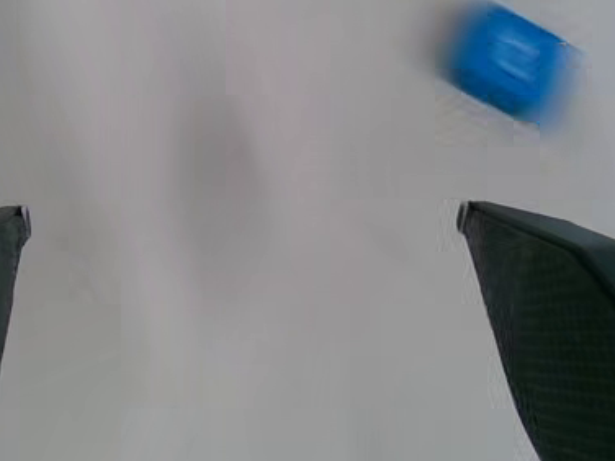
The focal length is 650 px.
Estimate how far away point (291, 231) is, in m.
0.18
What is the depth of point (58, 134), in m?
0.18
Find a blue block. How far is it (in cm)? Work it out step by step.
Pixel: (507, 61)
Edge pixels: (451, 33), (566, 91)
Apparent size = √((566 − 451)² + (91 − 33)²) = 129 px
Physical size ≈ 3.8 cm
Depth = focal length × physical size / apparent size = 650 × 3.8 / 129 = 19.1 cm
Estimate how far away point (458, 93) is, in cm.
19.3
